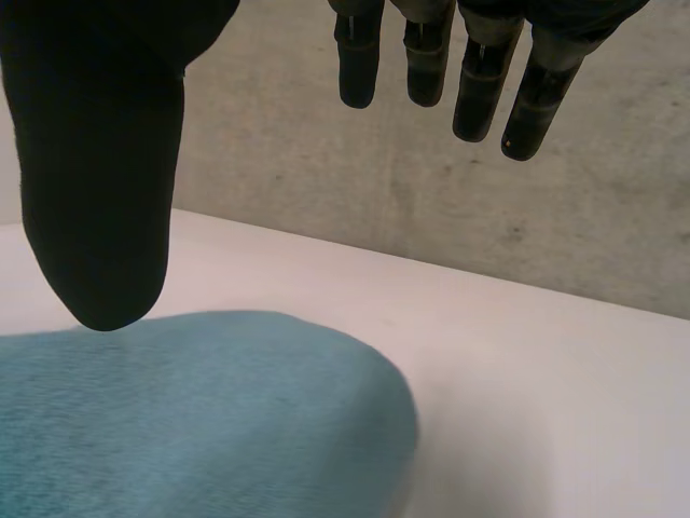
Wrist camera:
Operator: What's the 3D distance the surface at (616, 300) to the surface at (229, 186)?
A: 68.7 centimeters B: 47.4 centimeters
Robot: A
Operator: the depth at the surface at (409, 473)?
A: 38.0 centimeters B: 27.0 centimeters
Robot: B
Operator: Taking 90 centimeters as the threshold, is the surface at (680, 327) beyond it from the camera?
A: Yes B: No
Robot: B
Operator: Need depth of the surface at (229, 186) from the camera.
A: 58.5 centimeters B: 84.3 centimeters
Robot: B
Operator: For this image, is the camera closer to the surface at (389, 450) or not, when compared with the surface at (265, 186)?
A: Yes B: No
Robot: A
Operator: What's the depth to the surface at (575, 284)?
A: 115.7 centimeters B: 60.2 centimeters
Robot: B
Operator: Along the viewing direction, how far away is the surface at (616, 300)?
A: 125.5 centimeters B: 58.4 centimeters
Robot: B
